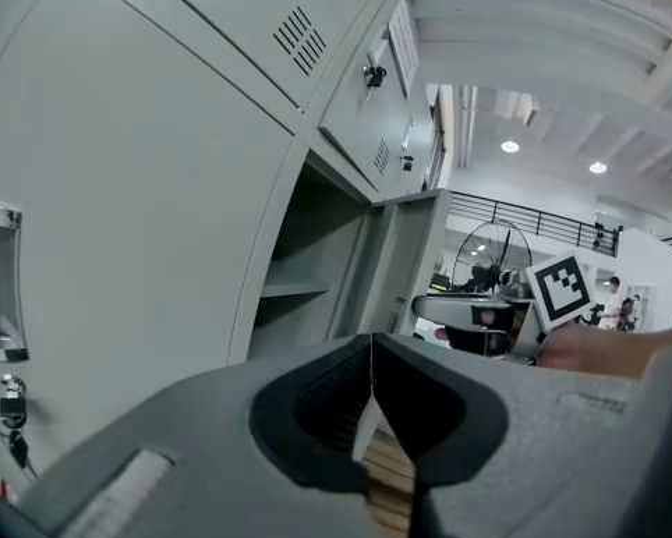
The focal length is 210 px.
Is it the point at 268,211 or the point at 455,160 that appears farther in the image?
the point at 455,160

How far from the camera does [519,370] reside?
0.060 m

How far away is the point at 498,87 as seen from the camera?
82.8cm

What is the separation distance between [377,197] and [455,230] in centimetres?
587.1

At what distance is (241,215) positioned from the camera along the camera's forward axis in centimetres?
20.7

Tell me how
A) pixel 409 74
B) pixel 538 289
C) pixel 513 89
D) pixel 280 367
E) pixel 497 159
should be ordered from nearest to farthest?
pixel 280 367, pixel 538 289, pixel 409 74, pixel 513 89, pixel 497 159

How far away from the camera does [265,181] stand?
0.215 meters

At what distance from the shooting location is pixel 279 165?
220mm

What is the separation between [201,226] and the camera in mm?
177

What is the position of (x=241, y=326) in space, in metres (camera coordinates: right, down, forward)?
(-0.115, 0.072, 0.256)

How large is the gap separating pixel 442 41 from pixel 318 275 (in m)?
1.866

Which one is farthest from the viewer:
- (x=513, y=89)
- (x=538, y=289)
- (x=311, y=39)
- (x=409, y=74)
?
(x=513, y=89)

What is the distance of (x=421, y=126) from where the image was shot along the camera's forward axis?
0.569m

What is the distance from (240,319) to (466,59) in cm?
182.2

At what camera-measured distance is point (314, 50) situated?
17.6 centimetres

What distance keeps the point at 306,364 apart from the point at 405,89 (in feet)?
1.887

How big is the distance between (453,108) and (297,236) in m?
4.780

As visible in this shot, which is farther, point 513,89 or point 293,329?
point 513,89

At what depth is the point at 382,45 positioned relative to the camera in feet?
0.804

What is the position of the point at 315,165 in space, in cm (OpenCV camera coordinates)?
(-3.4, -15.2, 29.0)

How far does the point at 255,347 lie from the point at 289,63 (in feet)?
2.279

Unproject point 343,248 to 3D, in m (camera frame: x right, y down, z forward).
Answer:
(0.018, -0.049, 0.514)
